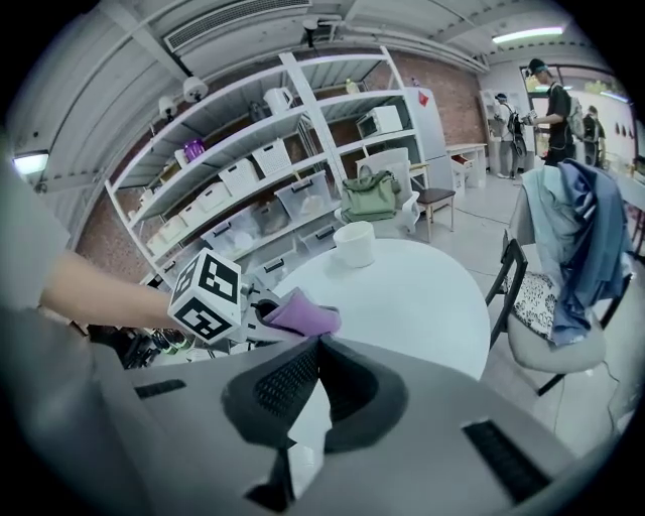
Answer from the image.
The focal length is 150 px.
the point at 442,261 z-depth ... 283 mm
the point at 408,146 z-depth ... 1333 mm
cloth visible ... yes
